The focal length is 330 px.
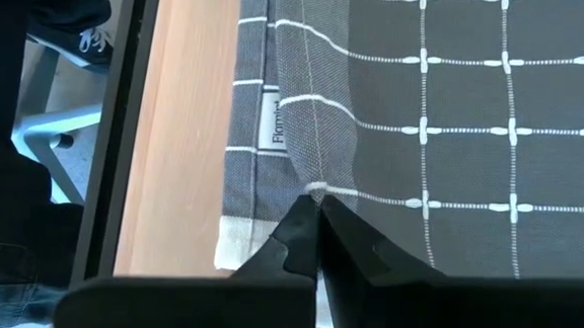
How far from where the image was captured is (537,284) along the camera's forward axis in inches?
1.40

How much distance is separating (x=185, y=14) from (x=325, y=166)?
0.344 feet

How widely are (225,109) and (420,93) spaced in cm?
8.3

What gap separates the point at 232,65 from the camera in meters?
0.149

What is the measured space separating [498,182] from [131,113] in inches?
6.23

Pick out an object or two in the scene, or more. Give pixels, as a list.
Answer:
- sewn label (273, 117)

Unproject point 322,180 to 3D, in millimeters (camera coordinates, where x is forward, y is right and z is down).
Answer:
(110, 10, 6)

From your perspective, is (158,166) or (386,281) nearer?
(386,281)

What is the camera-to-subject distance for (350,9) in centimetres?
14.0

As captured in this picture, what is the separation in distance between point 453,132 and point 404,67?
34 mm

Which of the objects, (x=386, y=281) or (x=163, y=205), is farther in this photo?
(x=163, y=205)

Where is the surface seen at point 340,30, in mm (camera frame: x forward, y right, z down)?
(132, 19, -54)

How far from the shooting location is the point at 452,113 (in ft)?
0.440

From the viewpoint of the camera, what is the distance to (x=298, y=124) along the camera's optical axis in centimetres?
11.3

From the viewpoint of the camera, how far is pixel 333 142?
0.381ft

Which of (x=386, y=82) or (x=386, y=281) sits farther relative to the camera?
(x=386, y=82)

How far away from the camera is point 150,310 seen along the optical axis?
1.37 inches

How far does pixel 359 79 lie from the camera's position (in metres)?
0.137
